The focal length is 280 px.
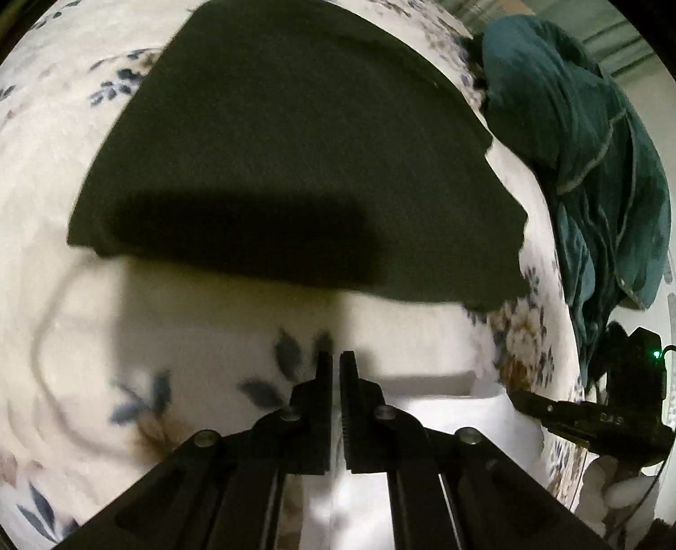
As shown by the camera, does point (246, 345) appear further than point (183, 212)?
Yes

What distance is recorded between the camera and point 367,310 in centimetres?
15.5

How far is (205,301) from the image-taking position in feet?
0.369

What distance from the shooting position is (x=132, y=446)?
0.250 feet

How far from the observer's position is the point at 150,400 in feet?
0.288

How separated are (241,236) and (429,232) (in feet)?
0.338

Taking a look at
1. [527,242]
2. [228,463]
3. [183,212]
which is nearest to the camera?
[228,463]

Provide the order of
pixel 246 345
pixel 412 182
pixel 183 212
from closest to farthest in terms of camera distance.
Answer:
1. pixel 183 212
2. pixel 246 345
3. pixel 412 182

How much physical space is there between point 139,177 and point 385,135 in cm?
12.9

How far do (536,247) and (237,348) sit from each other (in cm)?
37.9

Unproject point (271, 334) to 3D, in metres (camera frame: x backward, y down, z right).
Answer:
(-0.125, 0.028, -0.032)

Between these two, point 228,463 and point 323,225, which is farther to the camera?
point 323,225

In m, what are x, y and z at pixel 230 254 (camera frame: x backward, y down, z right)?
(-0.109, -0.009, -0.045)

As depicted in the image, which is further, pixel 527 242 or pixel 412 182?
pixel 527 242

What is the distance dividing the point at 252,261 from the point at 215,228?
0.86 inches

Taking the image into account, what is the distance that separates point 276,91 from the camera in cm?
11.6

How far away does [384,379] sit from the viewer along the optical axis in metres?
0.153

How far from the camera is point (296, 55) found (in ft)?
0.407

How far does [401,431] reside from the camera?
70 millimetres

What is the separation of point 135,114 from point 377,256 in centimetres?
14.3

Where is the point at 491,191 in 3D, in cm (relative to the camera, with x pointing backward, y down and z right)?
(-19.5, -7.0, 12.8)

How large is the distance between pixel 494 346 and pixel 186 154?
0.268 metres

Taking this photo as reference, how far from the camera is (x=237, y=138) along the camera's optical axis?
106mm
